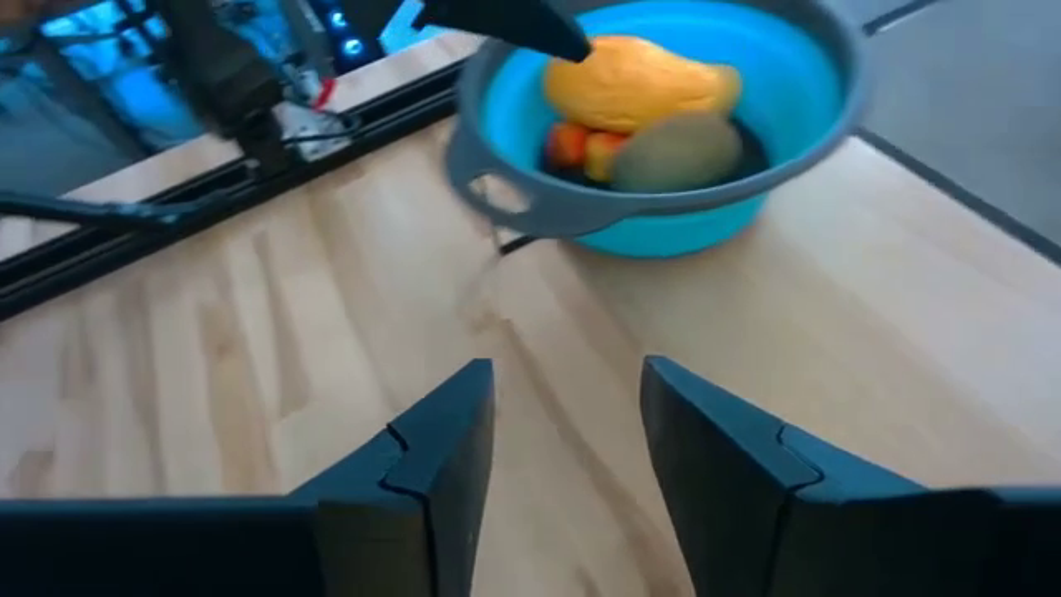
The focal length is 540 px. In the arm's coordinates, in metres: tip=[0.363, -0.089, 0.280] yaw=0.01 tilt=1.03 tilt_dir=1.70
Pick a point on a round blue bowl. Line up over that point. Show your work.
Round blue bowl: pixel (789, 47)
Spot straight below the gripper: below the picture
Error right in the picture ≈ 0.122 m
Error up in the picture ≈ 0.241 m
Picture right, in the arm's axes = (cos(yaw), sin(yaw)) = (cos(0.01), sin(0.01)) = (1.000, 0.010)
Picture up, in the arm's axes = (-sin(yaw), cos(yaw)) = (-0.010, 1.000)
Move = error right * picture right + error up * picture up = 0.122 * (1.000, 0.010) + 0.241 * (-0.010, 1.000) = (0.120, 0.242) m
New position = tip + move = (0.363, -0.089) + (0.120, 0.242) = (0.483, 0.153) m
Distance to move = sqrt(0.120^2 + 0.242^2) = 0.270 m
Lined up before moving (within 0.02 m)? 0.270 >= 0.02, so no
